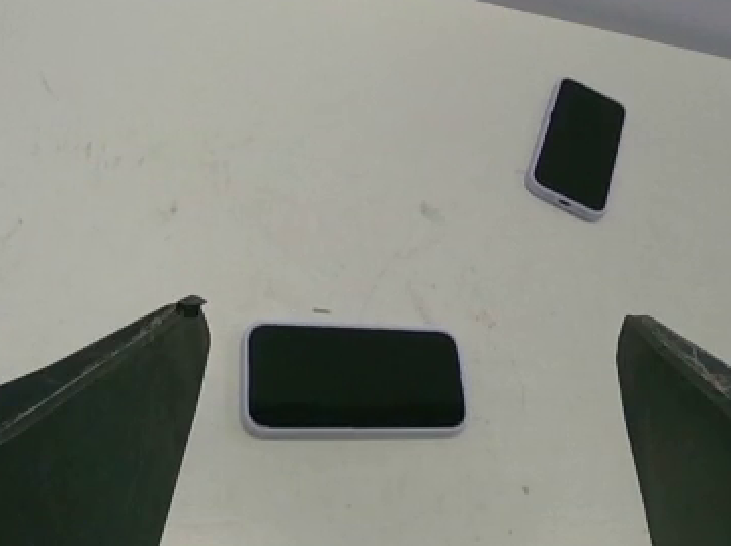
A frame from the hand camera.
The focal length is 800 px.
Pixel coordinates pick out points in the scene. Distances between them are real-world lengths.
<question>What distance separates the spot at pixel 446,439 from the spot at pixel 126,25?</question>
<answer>40.1 cm.</answer>
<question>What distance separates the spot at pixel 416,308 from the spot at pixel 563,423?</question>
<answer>13.5 cm.</answer>
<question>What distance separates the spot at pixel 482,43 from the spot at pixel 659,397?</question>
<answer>66.5 cm.</answer>
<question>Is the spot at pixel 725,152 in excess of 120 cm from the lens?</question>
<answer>No.</answer>
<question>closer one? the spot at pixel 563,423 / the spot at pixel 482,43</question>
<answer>The spot at pixel 563,423.</answer>
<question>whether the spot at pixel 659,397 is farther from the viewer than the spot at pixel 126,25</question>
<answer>No.</answer>
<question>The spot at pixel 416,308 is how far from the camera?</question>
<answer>58.0 cm.</answer>
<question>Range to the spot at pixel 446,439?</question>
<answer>53.8 cm.</answer>
